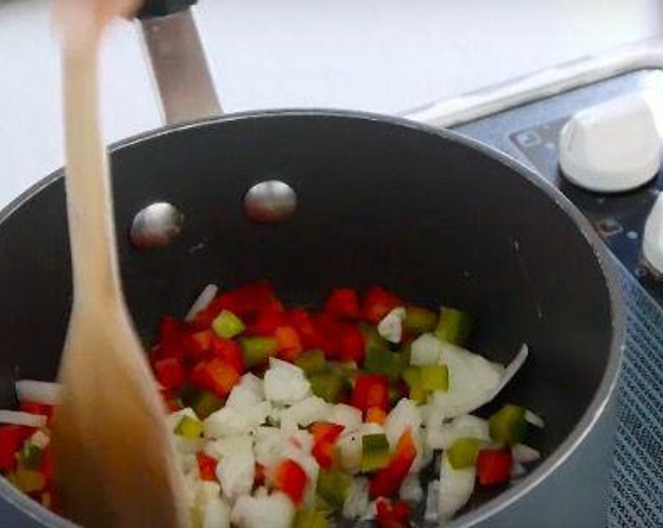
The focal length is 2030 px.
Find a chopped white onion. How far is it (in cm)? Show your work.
Position in the image: (472, 380)
Opposite edges: (432, 402), (527, 350)
Size in the image = √((527 − 432)² + (402 − 350)²) = 108 px
Real size ≈ 3.4 cm
Distance = focal length × real size / size in the image = 2030 × 3.4 / 108 = 63.9 cm
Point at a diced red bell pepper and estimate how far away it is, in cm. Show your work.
Position in the image: (394, 468)
Opposite edges: (375, 498), (412, 433)
Size in the image = √((412 − 375)² + (498 − 433)²) = 75 px
Real size ≈ 2.3 cm
Distance = focal length × real size / size in the image = 2030 × 2.3 / 75 = 62.3 cm
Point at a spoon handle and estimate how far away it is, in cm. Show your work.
Position in the image: (87, 183)
Opposite edges: (77, 48), (97, 301)
Size in the image = √((97 − 77)² + (301 − 48)²) = 254 px
Real size ≈ 6.6 cm
Distance = focal length × real size / size in the image = 2030 × 6.6 / 254 = 52.7 cm
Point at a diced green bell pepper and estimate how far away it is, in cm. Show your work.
Position in the image: (508, 424)
Opposite edges: (495, 440), (523, 407)
Size in the image = √((523 − 495)² + (440 − 407)²) = 43 px
Real size ≈ 1.3 cm
Distance = focal length × real size / size in the image = 2030 × 1.3 / 43 = 61.4 cm
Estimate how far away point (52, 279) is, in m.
0.610
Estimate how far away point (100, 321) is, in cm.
54.9
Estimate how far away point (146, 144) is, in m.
0.603
